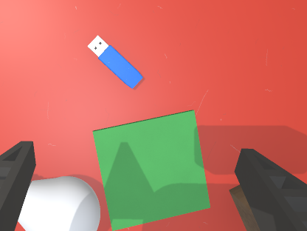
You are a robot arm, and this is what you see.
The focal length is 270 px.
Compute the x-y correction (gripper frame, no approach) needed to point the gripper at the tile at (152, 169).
2.2 centimeters to the right; 9.6 centimeters down
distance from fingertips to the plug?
11.7 centimeters
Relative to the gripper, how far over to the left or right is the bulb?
4.4 centimeters to the left
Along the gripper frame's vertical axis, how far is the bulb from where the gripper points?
8.4 centimeters down
